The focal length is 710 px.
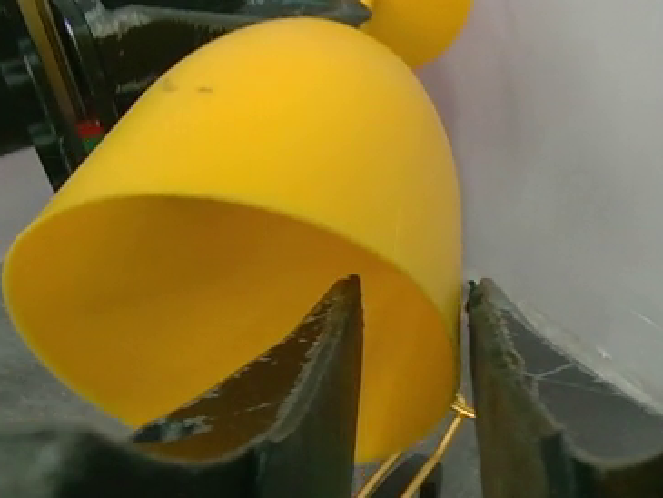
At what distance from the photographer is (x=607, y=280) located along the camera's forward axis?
0.569 metres

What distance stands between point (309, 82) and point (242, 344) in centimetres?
7.4

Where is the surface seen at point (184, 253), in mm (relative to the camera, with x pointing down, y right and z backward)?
(1, -36, -184)

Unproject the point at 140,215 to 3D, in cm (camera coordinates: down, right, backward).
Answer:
(-0.8, -4.4, -17.2)

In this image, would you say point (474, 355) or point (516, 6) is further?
point (516, 6)

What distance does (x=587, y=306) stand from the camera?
0.603 meters

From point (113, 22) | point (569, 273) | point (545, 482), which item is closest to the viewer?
point (545, 482)

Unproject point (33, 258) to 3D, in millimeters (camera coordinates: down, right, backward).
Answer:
(2, -55, -140)

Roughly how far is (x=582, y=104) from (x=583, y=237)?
0.389 feet

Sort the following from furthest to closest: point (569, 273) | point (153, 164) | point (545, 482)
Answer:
point (569, 273)
point (153, 164)
point (545, 482)

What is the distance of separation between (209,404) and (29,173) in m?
0.792

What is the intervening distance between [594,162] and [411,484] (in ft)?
1.076

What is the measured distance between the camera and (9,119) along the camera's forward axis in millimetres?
203

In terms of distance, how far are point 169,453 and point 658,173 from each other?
1.600ft

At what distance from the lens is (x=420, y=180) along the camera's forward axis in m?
0.143

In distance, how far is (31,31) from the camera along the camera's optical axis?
0.573 ft

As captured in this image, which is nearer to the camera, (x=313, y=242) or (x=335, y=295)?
(x=335, y=295)

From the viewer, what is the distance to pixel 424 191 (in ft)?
0.466

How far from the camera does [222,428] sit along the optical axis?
0.077m

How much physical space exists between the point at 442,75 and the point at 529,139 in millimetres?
98

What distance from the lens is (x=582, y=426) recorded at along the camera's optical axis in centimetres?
7.2

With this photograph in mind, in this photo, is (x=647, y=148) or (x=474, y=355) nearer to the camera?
(x=474, y=355)

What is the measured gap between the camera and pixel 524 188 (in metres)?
0.592
